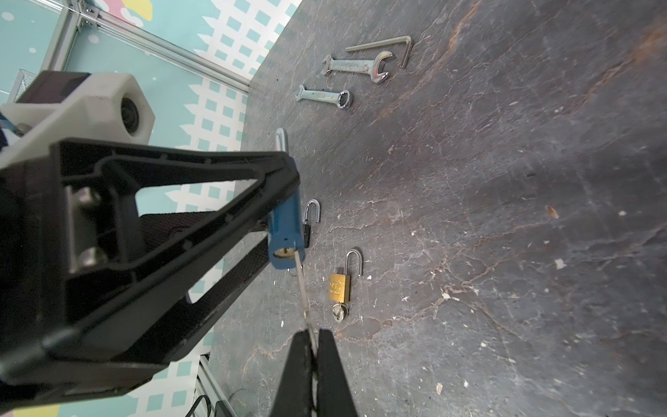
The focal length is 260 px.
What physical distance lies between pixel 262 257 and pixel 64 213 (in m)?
0.074

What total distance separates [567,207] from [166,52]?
0.866m

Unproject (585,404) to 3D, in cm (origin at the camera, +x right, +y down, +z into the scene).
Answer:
(11.2, 8.2, 12.7)

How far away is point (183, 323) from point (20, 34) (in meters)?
0.834

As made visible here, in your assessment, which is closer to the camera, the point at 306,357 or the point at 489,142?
the point at 306,357

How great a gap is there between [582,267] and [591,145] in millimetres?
57

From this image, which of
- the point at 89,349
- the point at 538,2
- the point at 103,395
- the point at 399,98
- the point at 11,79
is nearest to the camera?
the point at 89,349

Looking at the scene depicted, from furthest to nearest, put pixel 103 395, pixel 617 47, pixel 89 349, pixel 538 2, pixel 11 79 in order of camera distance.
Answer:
pixel 11 79 > pixel 538 2 > pixel 617 47 > pixel 103 395 > pixel 89 349

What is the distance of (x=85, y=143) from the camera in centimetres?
8.1

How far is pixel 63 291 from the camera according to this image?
0.059 m

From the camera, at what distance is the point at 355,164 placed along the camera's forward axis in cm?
28.5

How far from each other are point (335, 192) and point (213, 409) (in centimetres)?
48.3

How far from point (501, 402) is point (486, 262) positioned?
0.229ft

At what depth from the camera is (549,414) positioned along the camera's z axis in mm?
136

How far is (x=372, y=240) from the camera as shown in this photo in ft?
0.810

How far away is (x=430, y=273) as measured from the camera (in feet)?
0.642

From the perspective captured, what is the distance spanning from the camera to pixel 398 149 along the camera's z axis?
240 millimetres

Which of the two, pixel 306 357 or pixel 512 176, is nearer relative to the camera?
pixel 306 357

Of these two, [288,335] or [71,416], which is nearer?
[288,335]

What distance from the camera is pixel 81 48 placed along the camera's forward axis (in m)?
0.564

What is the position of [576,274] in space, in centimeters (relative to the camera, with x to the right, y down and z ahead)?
(11.7, 3.0, 13.6)

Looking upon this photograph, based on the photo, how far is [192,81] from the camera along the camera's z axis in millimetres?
717

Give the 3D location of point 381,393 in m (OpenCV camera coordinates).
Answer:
(0.037, 0.135, 0.211)
